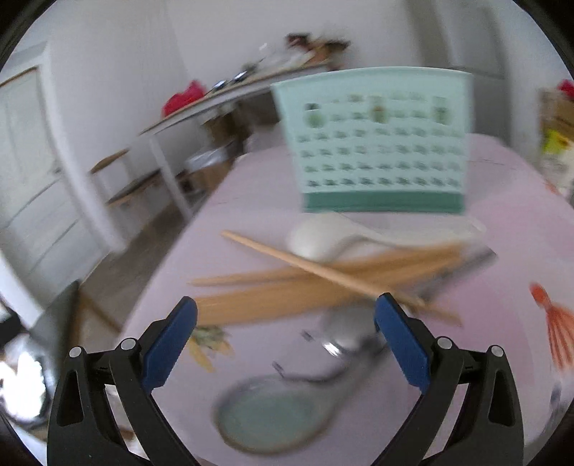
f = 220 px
(1) I'd like the distance from the camera to the green-grey spoon at [269, 419]. Reply in plain English.
Solution: Measured from the camera, the green-grey spoon at [269, 419] is 9.0 centimetres away.
(2) Measure the straight-line distance from the green-grey spoon at [269, 419] to the metal spoon at [346, 335]. Reply in plain English.
Solution: The distance of the green-grey spoon at [269, 419] from the metal spoon at [346, 335] is about 6.8 centimetres.
(3) What's farther from the viewpoint: pixel [257, 108] or the white spoon at [323, 238]? Reply in plain English.
Solution: In this photo, of pixel [257, 108] and the white spoon at [323, 238], the more distant one is pixel [257, 108].
(4) Please determine how far apart pixel [378, 84] and the white spoon at [323, 238] are. Reply in plain English.
Solution: The Euclidean distance from pixel [378, 84] to the white spoon at [323, 238] measures 13.3 centimetres.
(5) Could you estimate how far pixel [378, 84] is from the camera? Reply in plain English.
Solution: Pixel [378, 84] has a depth from the camera of 13.3 centimetres.
(6) From where this photo was taken, how far away is the metal spoon at [346, 335]? Reply in plain English.
Solution: The distance from the camera to the metal spoon at [346, 335] is 12.2 centimetres.
(7) How far does pixel [363, 404] lie from the point of view of this shot? Reply in plain English.
Solution: Looking through the camera, pixel [363, 404] is about 8.5 centimetres away.
(8) What is the distance between pixel [363, 404] and pixel [381, 191], measured point to point? Reply in plain English.
Solution: The estimated distance from pixel [381, 191] to pixel [363, 404] is 17.6 centimetres.
